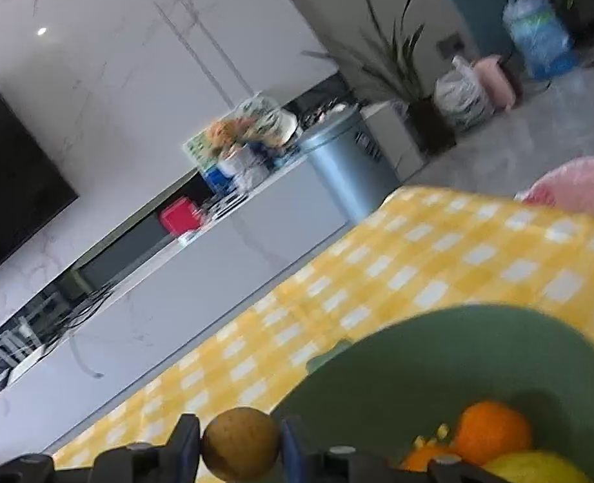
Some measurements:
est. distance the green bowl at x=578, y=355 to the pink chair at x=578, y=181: 75.9 centimetres
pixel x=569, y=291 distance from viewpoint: 30.8 centimetres
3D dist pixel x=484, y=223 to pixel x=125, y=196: 169.0 centimetres
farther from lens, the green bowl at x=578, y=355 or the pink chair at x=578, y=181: the pink chair
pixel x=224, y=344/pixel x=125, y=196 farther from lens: pixel x=125, y=196
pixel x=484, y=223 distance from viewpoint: 45.5 centimetres
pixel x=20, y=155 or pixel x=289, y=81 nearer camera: pixel x=20, y=155
